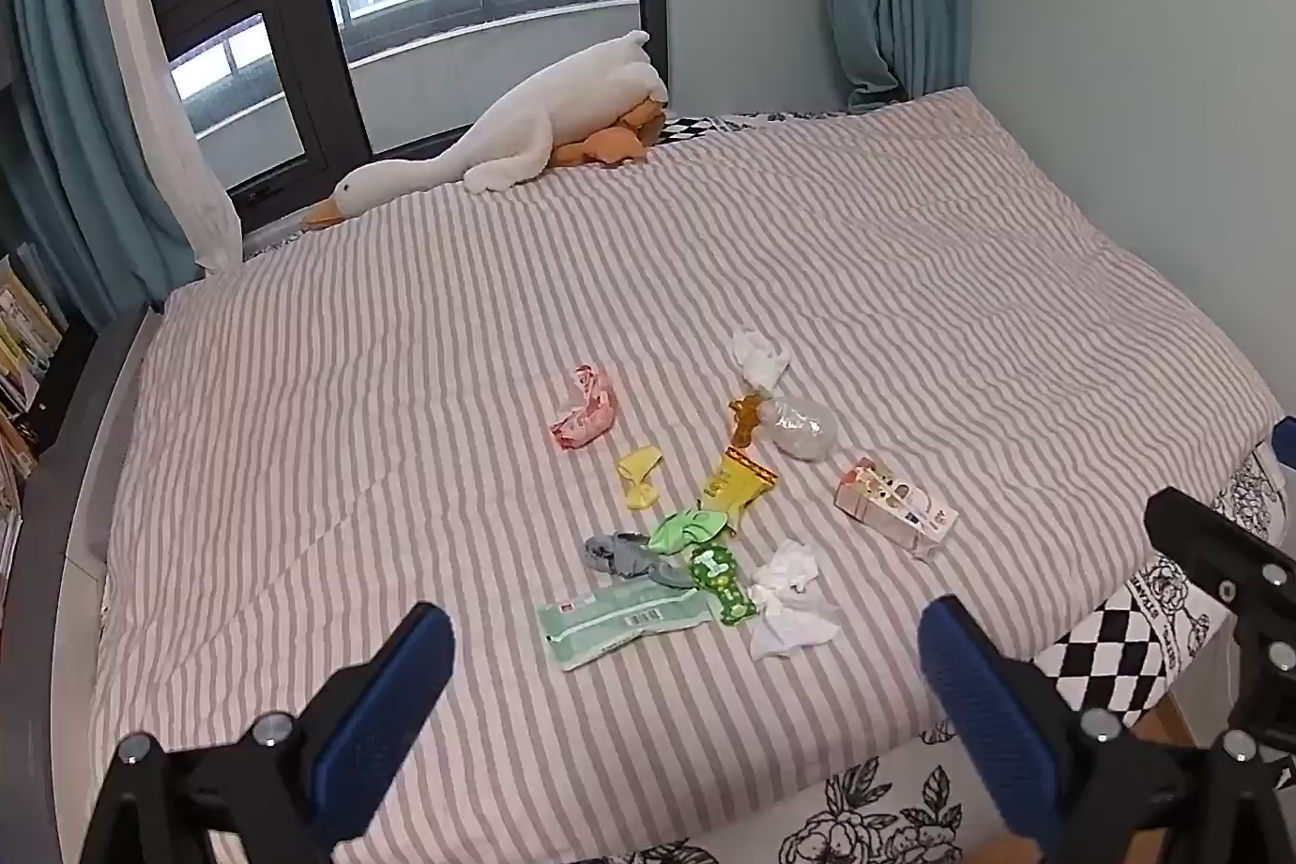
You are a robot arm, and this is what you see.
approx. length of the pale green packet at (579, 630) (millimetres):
147
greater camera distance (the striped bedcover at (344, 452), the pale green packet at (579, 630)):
striped bedcover
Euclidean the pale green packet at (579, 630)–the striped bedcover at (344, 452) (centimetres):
40
